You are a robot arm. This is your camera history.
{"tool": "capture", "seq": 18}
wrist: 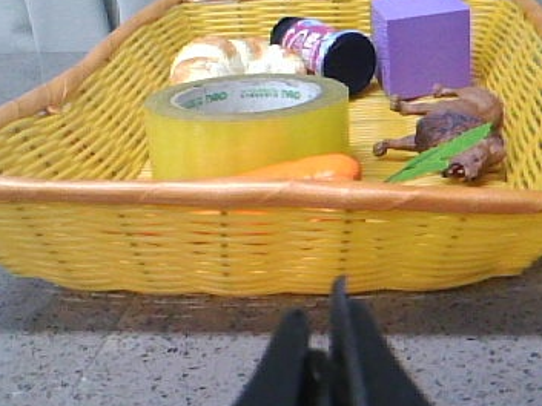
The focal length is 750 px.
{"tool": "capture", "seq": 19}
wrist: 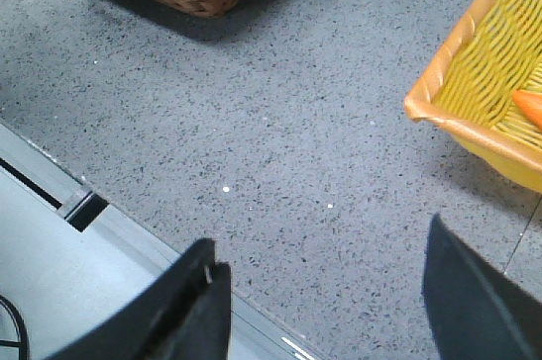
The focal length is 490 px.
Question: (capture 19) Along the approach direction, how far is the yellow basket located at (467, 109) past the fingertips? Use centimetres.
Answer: 18.2

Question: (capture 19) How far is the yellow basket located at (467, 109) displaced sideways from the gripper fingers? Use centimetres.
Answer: 8.7 to the right

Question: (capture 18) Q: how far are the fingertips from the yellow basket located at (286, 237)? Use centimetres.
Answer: 16.7

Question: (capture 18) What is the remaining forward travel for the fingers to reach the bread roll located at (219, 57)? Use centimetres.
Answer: 40.3

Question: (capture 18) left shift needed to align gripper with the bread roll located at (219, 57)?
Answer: yep

